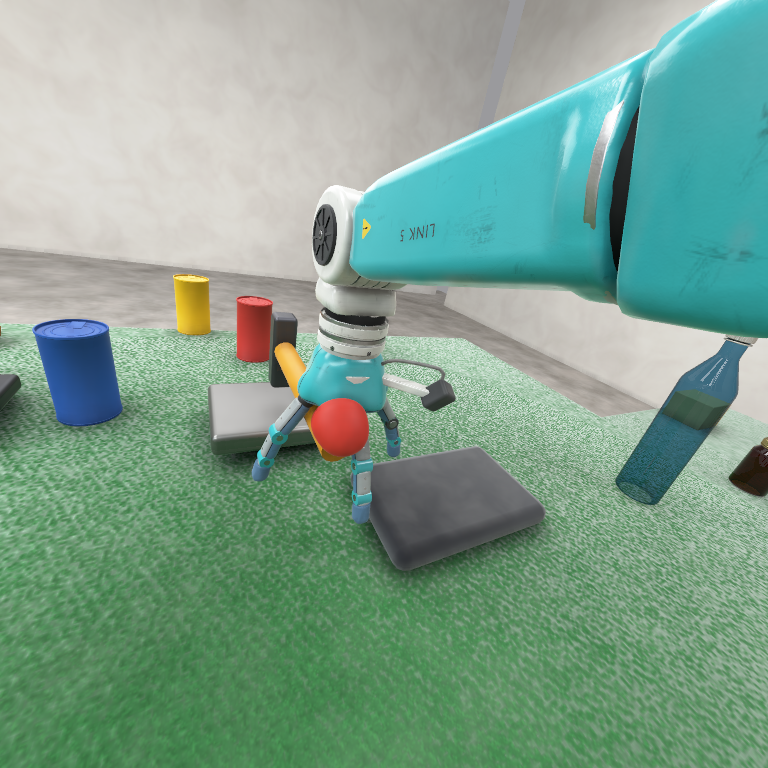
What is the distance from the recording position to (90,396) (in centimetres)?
41.1

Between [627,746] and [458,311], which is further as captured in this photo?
[458,311]

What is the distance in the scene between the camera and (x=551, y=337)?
4.041m

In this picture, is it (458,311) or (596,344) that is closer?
(596,344)

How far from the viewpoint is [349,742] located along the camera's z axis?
213mm

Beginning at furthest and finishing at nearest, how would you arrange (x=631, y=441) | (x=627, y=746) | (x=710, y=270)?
(x=631, y=441) > (x=627, y=746) > (x=710, y=270)

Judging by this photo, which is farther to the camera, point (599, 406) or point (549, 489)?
point (599, 406)

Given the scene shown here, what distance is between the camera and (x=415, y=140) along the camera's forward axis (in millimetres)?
5155

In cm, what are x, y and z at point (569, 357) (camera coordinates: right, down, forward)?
(216.3, -30.9, 385.2)

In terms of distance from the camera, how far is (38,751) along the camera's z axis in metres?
0.186

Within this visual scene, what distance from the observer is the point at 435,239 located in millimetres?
148

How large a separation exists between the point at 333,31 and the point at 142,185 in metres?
3.060

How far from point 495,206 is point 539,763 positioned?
1.116 ft

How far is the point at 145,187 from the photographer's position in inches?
159.56

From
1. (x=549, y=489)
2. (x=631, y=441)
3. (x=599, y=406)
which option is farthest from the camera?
(x=599, y=406)

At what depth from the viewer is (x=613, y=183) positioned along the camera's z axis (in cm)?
8.7

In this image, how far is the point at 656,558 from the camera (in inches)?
15.98

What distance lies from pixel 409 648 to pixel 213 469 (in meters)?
0.284

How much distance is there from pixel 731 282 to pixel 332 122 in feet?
19.114

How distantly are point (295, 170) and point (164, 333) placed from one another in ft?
16.205

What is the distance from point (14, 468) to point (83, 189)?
521.7 centimetres

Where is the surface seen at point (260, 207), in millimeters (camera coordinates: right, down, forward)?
(-1746, -2496, 4671)

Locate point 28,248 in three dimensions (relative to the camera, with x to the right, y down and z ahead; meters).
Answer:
(-4.151, -1.582, 3.857)
